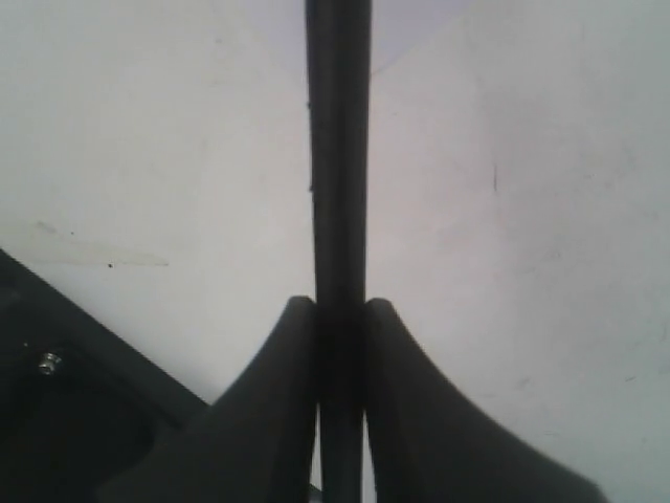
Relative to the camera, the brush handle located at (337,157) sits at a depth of 9.2 cm.
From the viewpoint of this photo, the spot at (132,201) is 18.5 cm away.
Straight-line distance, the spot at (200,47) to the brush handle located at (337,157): 8.1 cm.
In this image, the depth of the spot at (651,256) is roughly 17.0 cm.
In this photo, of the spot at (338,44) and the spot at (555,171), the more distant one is the spot at (555,171).
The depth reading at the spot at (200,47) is 15.1 cm.
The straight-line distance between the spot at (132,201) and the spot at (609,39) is 15.7 cm.
